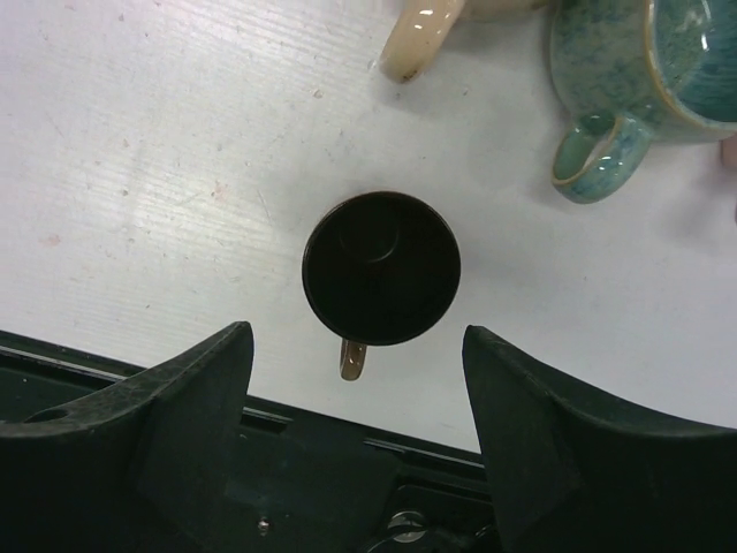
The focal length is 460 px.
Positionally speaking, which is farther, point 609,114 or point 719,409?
point 719,409

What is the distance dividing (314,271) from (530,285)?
15.4cm

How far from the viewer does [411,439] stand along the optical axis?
0.317m

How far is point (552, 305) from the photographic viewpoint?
0.292 meters

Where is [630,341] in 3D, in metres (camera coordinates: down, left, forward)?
(0.045, -0.175, 0.305)

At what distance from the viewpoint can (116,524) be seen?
6.9cm

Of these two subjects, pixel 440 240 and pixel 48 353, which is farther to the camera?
pixel 48 353

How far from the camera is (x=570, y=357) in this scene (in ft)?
1.001

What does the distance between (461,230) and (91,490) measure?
9.29 inches

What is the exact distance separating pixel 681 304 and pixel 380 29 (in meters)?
0.256

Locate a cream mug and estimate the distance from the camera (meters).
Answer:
(420, 29), 0.171 meters

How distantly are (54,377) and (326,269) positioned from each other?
0.199m

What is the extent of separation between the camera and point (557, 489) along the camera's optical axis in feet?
0.256

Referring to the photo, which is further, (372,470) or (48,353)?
(372,470)

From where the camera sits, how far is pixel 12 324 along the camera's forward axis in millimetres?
267

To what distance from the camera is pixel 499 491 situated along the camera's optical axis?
0.111 meters

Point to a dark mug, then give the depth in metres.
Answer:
(380, 267), 0.265 metres

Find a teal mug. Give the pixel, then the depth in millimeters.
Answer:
(645, 69), 175 millimeters

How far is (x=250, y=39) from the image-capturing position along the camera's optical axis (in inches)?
9.09

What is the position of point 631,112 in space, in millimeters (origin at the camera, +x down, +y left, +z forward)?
(-69, -112, 193)
